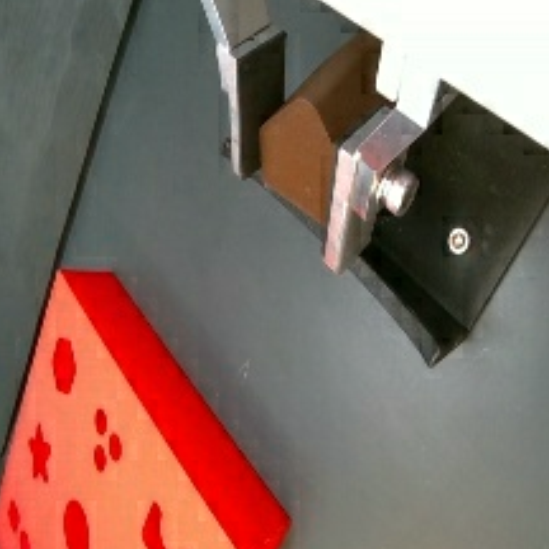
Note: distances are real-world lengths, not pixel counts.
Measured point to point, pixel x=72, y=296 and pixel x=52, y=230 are 4.5 in apart.
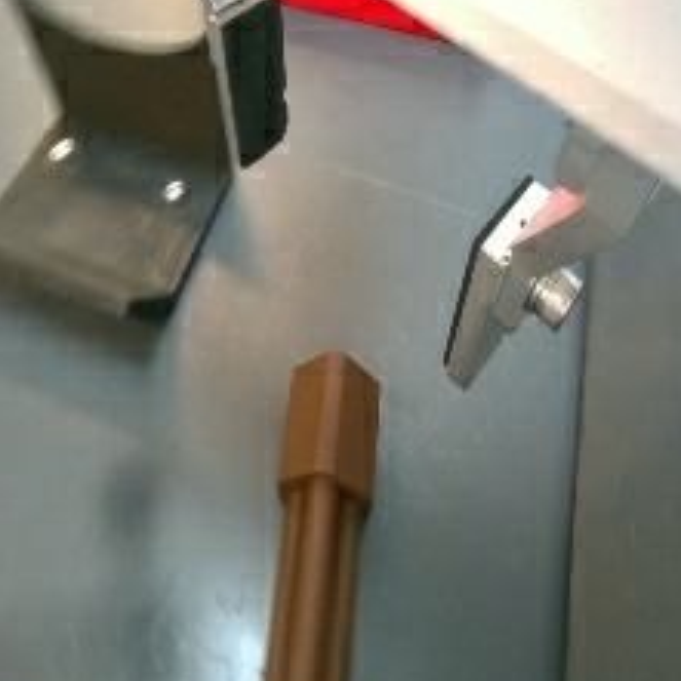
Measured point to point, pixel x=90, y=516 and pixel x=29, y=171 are 6.6 in apart.
